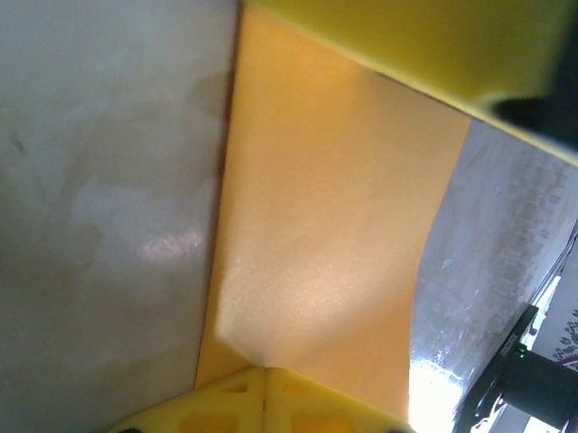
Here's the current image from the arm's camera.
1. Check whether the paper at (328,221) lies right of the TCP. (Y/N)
Y
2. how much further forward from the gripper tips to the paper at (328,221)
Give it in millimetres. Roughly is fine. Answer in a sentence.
In the pointing direction, the distance still to close between the jaws and the paper at (328,221) is 14 mm.
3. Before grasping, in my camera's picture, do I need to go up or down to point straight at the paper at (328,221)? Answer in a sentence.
In my own camera frame, to point at the paper at (328,221) I have to go up.
